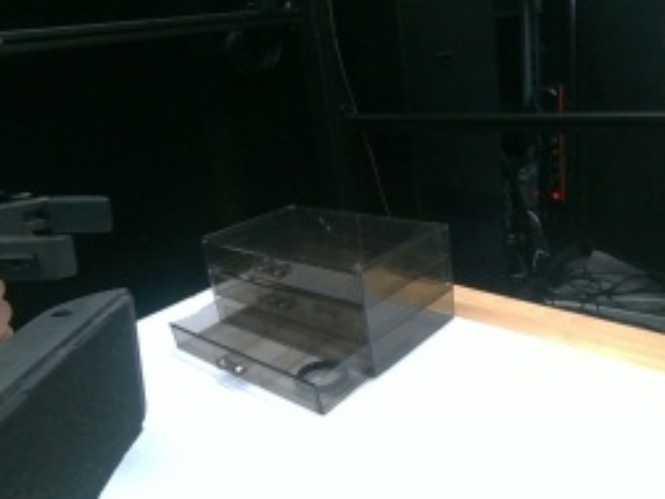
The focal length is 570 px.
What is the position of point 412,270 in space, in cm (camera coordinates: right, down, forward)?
(7.3, 1.9, 51.5)

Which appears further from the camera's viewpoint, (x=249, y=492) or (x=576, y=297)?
(x=576, y=297)

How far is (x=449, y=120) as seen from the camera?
50.44 inches

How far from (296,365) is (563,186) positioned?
1804 millimetres

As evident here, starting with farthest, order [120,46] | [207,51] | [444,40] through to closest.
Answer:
[444,40] > [207,51] > [120,46]

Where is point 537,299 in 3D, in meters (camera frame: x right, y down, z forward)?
(0.702, 0.172, 1.933)

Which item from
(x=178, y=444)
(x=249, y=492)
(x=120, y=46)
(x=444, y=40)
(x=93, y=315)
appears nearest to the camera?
(x=93, y=315)

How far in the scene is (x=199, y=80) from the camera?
1.35 metres

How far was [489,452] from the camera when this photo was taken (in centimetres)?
38.8

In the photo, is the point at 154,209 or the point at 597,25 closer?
the point at 154,209

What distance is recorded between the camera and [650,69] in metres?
1.64

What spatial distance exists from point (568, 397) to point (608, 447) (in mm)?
61

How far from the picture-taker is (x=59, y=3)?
1.15m

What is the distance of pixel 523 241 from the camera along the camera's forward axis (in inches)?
75.96

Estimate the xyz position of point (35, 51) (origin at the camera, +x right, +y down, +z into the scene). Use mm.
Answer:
(-559, -373, 1111)

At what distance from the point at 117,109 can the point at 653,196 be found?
1541mm

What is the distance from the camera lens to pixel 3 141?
1091 millimetres

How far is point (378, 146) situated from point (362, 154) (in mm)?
85

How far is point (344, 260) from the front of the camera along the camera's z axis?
2.049ft

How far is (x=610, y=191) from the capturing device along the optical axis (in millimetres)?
1921

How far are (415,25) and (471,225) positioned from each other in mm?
608

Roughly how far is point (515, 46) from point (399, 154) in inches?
23.46

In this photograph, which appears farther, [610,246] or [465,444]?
[610,246]
